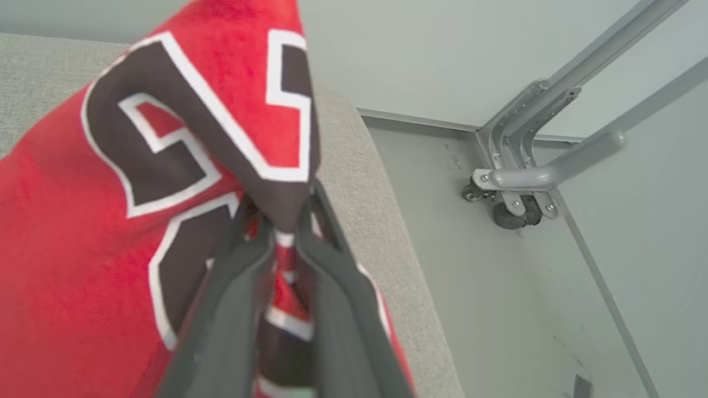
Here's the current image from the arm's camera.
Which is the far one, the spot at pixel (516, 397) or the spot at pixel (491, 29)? The spot at pixel (491, 29).
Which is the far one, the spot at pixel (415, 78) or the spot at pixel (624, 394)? The spot at pixel (415, 78).
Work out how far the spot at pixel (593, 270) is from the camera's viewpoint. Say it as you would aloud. Seventy-four centimetres.
